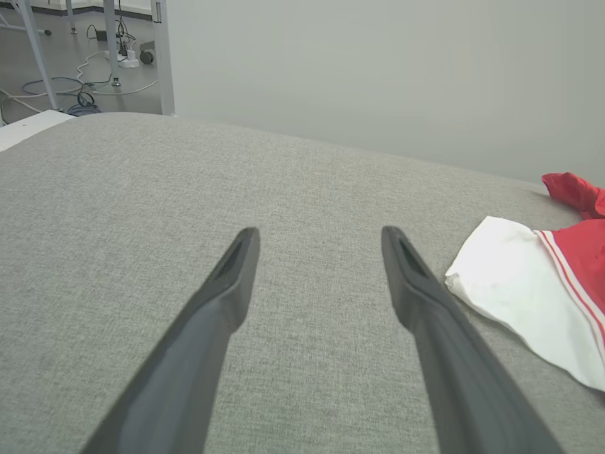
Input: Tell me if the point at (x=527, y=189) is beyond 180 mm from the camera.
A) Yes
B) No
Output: A
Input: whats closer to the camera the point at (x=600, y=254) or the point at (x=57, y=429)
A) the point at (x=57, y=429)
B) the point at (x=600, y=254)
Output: A
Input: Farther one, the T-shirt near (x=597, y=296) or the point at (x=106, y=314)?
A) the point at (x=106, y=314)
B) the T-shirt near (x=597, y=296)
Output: B
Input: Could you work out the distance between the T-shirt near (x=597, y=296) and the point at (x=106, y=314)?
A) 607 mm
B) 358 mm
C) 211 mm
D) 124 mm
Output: B
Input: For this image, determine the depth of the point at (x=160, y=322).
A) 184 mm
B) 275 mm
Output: A
